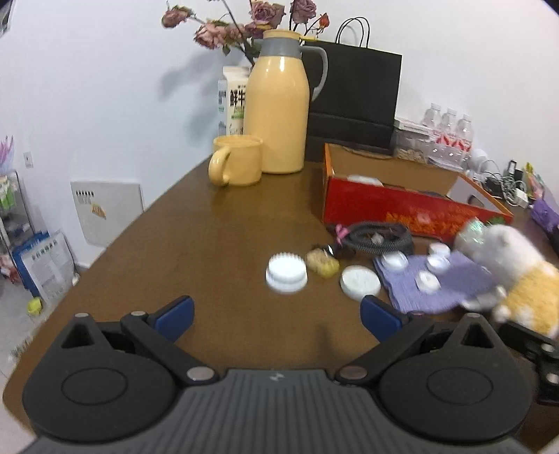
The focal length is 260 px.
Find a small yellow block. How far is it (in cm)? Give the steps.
Pixel: (322, 264)
Edge pixels: (306, 253), (336, 274)
Span in the image = sqrt((336 - 306)^2 + (274 - 253)^2) = 37 px
Real span ≈ 3.9 cm
Depth = focal length * real span / span in the image = 260 * 3.9 / 37 = 27.4 cm
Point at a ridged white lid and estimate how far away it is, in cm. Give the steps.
Pixel: (287, 272)
Edge pixels: (265, 273), (307, 273)
Span in the image = 307 - 265 = 42 px
Real span ≈ 4.0 cm
Depth = focal length * real span / span in the image = 260 * 4.0 / 42 = 24.8 cm
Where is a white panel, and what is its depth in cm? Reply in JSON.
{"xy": [106, 210], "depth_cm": 94.4}
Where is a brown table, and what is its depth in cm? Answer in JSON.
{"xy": [209, 251], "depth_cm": 29.5}
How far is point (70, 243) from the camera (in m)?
1.092
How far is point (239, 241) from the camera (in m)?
0.316
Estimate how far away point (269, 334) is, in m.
0.203
